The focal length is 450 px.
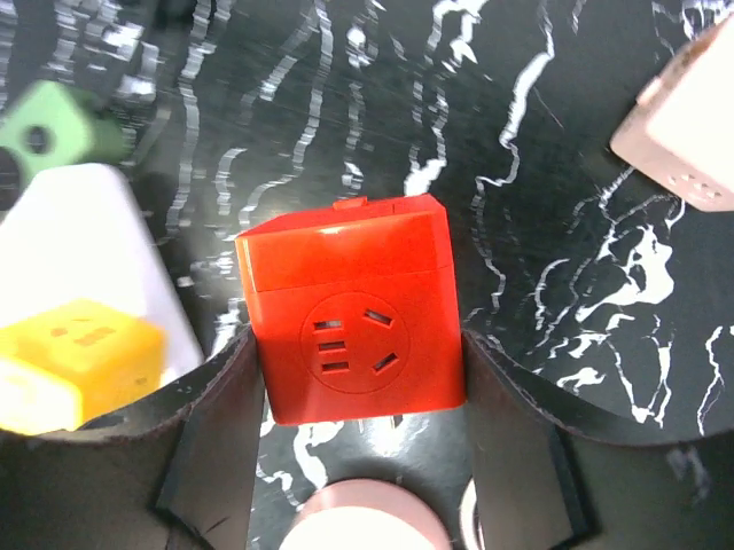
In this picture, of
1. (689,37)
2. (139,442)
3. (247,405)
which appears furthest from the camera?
(689,37)

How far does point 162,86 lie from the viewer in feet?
0.866

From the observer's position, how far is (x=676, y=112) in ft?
0.552

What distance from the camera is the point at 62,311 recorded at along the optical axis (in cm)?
22.8

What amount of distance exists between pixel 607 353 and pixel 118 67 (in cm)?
32.5

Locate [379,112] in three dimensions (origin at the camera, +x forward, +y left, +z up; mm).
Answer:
(243, -4, 90)

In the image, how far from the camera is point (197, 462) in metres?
0.080

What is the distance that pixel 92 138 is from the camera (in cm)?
24.5

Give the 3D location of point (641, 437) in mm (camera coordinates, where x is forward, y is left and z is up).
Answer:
(63, -38, -22)

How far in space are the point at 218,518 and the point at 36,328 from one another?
0.178 m

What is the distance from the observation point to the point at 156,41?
10.28 inches

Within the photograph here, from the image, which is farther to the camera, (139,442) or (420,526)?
(420,526)

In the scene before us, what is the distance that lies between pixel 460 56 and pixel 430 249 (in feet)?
0.519

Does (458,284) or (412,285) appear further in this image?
(458,284)

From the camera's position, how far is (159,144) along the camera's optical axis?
0.269 m

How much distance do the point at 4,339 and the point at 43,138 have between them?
0.119 metres

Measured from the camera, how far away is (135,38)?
26.3 cm

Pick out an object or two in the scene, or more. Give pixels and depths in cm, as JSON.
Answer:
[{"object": "red cube plug", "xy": [353, 322], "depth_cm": 12.5}, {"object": "pink disc", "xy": [367, 521], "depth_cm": 24.2}, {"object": "white adapter", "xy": [80, 248], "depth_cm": 23.4}, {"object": "black marbled table", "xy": [551, 149], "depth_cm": 22.9}, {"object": "yellow cube", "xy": [75, 361], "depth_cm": 19.8}]
